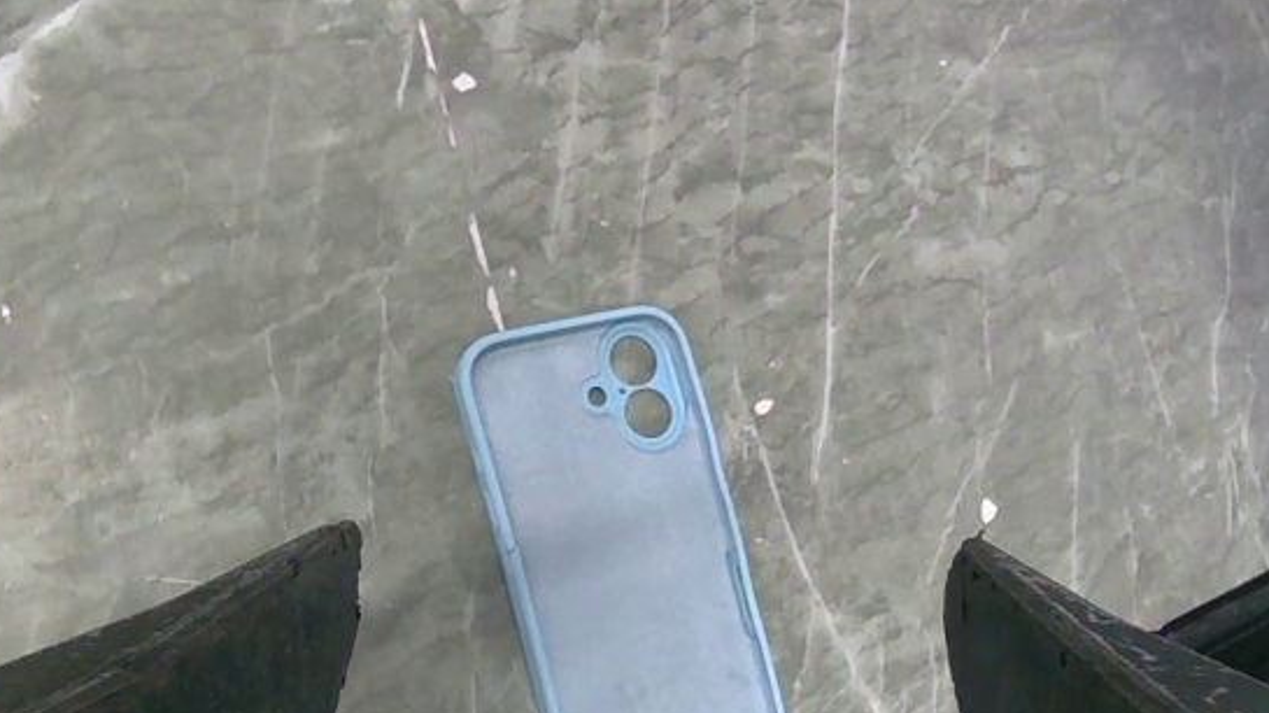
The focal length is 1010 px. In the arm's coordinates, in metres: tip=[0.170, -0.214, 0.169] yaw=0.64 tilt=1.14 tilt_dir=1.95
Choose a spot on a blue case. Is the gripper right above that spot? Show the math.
Blue case: pixel (587, 422)
Spot straight below the gripper: (395, 584)
Offset right in the image ≈ 0.055 m
Offset up in the image ≈ 0.051 m
Image right, in the arm's axes = (cos(yaw), sin(yaw)) = (cos(0.64), sin(0.64)) = (0.802, 0.597)
Image up, in the arm's axes = (-sin(yaw), cos(yaw)) = (-0.597, 0.802)
Move = offset right × image right + offset up × image up = 0.055 × (0.802, 0.597) + 0.051 × (-0.597, 0.802) = (0.014, 0.074) m
Target = tip + move = (0.170, -0.214) + (0.014, 0.074) = (0.184, -0.140) m
Distance to move = √(0.014² + 0.074²) = 0.075 m
Lined up (within 0.02 m)? 0.075 ≥ 0.02, so no
